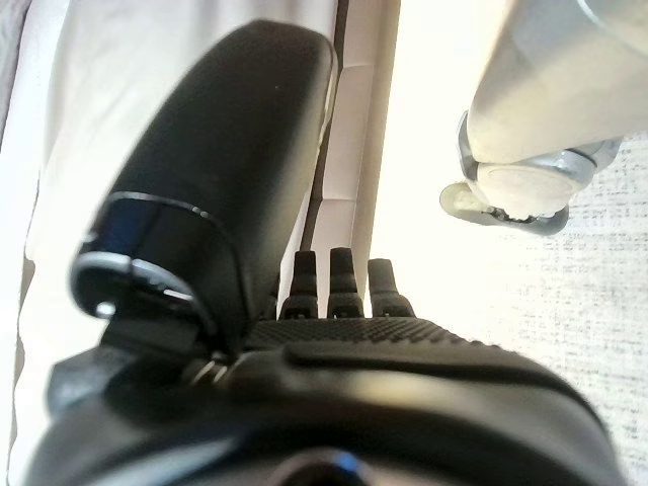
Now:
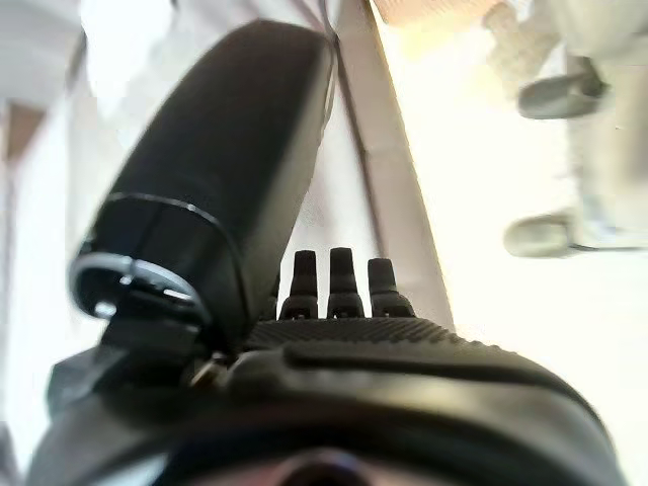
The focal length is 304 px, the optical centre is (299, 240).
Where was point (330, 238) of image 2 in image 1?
hidden
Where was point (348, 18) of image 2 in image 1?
out of view
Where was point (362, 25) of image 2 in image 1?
out of view
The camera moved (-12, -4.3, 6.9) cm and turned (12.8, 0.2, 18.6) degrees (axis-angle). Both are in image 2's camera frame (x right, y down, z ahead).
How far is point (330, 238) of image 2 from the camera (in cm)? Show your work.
Match in image 1: hidden, so can't triangulate
Estimated depth ≈ 40.6 cm
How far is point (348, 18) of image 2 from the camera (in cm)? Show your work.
Match in image 1: out of view, so can't triangulate
Estimated depth ≈ 55.5 cm
